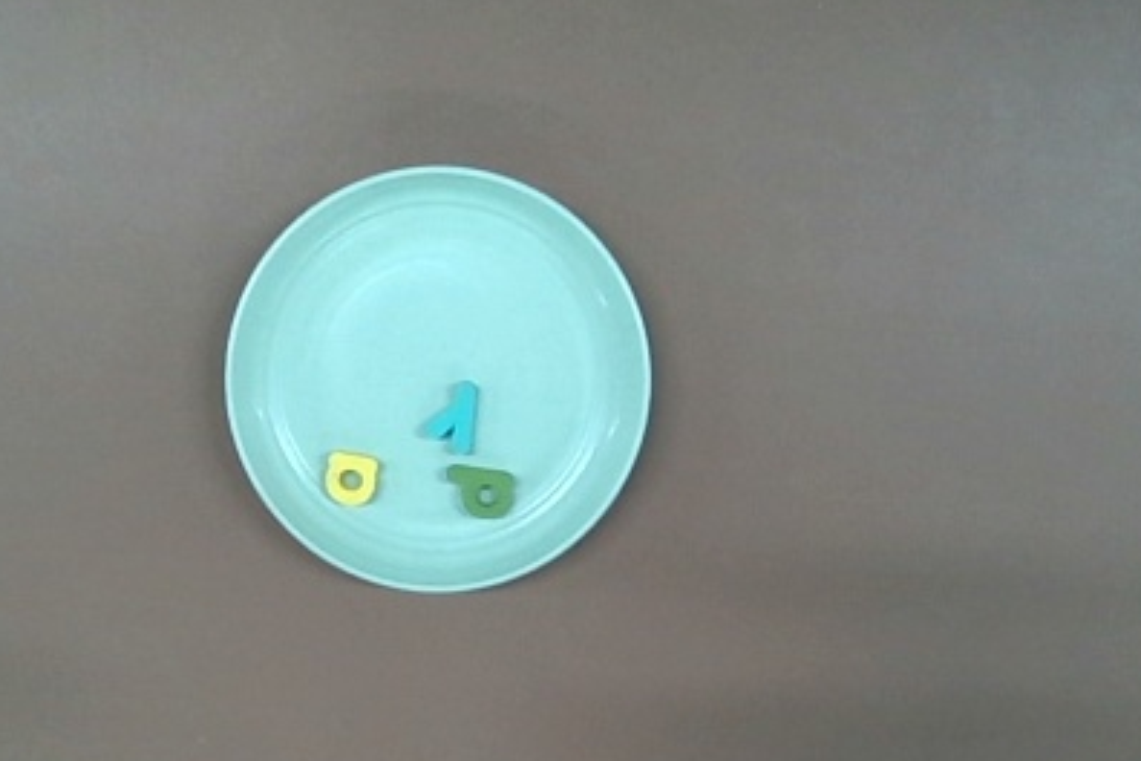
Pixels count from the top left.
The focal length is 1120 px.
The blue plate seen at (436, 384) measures 0.199 meters across.
